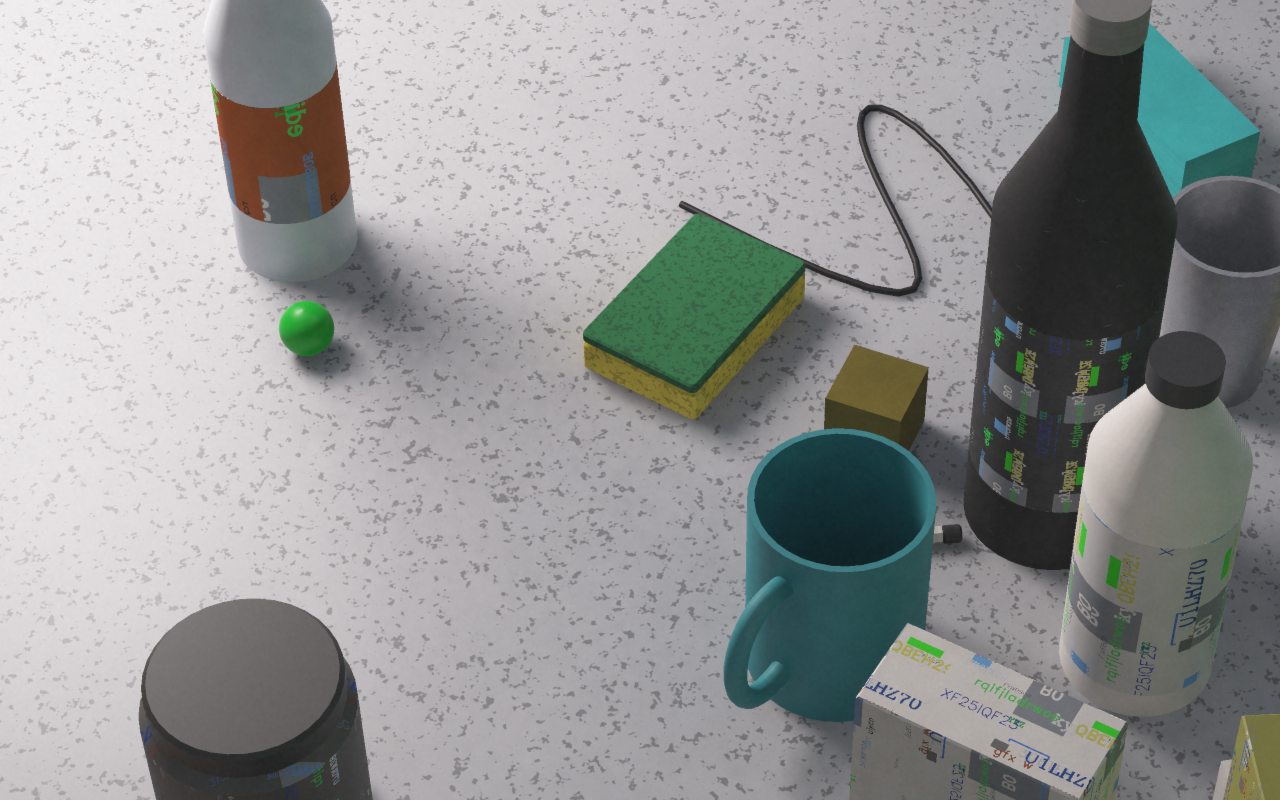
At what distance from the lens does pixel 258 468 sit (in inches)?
54.63

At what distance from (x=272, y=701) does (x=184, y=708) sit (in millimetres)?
35

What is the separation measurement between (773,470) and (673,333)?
0.547 feet

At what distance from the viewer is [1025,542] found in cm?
132.9

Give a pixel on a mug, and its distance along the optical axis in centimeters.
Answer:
(821, 605), 122.7 centimeters

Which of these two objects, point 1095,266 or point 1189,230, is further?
point 1189,230

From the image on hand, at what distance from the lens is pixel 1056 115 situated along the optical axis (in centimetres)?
119.3

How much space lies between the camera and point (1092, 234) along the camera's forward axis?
1.194 m

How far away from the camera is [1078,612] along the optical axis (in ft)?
4.142

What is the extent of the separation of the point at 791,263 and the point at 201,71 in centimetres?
35.3

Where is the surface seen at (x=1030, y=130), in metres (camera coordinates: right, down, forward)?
(0.201, -0.139, 1.536)

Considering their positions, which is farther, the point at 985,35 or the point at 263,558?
the point at 985,35

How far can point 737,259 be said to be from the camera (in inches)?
56.71

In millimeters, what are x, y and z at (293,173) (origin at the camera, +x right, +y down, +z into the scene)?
(-165, -108, 1417)

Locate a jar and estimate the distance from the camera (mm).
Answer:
[252,708], 1171 mm

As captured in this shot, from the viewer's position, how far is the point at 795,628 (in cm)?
124.4

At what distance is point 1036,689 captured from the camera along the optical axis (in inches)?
42.47

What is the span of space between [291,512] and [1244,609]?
1.421 feet

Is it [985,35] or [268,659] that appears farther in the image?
[985,35]
